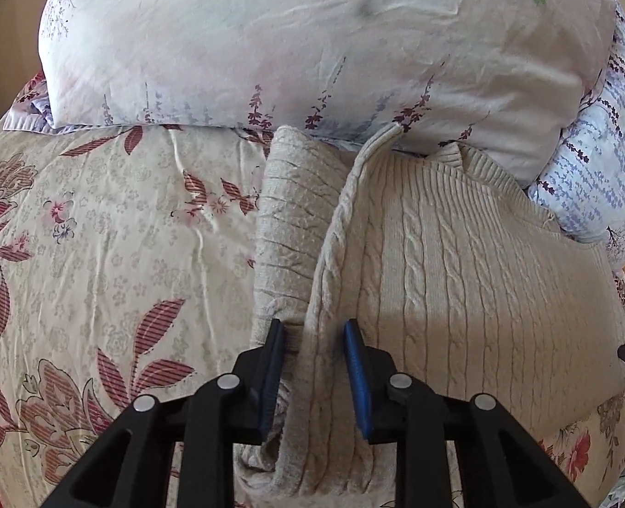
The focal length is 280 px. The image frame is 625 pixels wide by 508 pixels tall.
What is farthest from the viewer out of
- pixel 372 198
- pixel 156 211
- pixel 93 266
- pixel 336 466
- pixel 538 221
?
pixel 538 221

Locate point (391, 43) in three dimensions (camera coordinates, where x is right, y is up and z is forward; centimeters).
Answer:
(4.3, 11.6, 11.9)

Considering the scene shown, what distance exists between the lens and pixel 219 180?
0.547 feet

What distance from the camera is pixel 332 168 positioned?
162 millimetres

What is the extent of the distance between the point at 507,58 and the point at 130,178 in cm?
26.3

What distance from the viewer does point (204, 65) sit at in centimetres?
12.6

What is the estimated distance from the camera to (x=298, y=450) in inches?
3.78

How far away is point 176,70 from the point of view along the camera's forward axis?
126 millimetres

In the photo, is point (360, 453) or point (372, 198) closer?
point (360, 453)

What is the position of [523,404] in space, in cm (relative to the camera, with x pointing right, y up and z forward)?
(14.8, -10.4, 13.5)

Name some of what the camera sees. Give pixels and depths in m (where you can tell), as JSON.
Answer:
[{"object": "beige cable-knit sweater", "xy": [454, 282]}, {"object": "bed", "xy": [87, 245], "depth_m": 0.127}]

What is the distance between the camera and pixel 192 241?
0.144 metres

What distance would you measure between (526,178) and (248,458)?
33.8 cm

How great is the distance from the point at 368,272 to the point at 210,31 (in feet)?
0.514

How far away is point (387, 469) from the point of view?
0.105m

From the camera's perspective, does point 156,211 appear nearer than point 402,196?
Yes

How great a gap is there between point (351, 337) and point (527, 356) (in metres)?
0.147

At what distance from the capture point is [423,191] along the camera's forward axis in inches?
7.43
